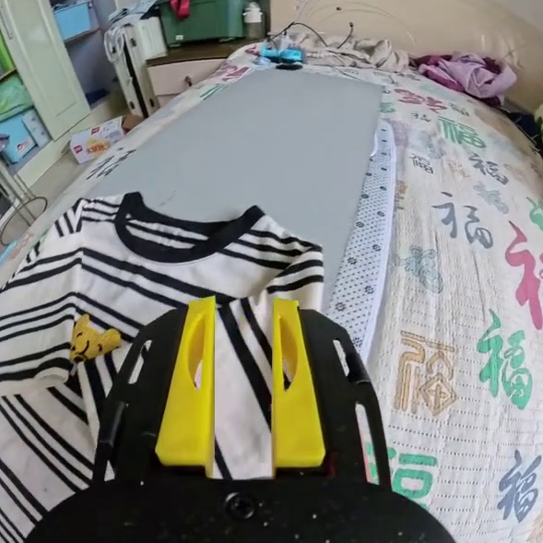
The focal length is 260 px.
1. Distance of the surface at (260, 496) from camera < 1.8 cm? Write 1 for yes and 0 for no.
0
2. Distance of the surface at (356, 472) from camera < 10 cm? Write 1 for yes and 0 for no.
1
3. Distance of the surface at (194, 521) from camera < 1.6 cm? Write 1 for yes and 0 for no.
0
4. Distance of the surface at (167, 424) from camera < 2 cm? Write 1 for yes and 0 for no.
0
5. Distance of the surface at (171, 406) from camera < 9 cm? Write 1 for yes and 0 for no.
1
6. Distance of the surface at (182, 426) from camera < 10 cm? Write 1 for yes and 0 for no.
1
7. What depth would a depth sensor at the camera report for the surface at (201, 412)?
6.3 cm
